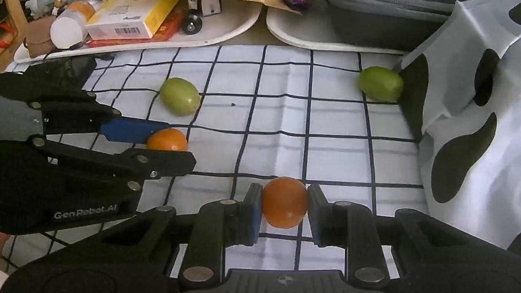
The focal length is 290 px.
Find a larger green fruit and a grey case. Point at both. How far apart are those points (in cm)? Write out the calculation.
Larger green fruit: at (179, 96), depth ~ 22.5 cm
Grey case: at (391, 2), depth ~ 21.7 cm
Offset across the image ~ 19.0 cm
Depth offset = 22.5 - 21.7 = 0.8 cm
Distance = sqrt(offset across the image**2 + depth offset**2) = sqrt(19.0**2 + 0.8**2) = 19.0 cm
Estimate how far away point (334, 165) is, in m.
0.200
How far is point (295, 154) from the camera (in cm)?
20.8
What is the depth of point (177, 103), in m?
0.226
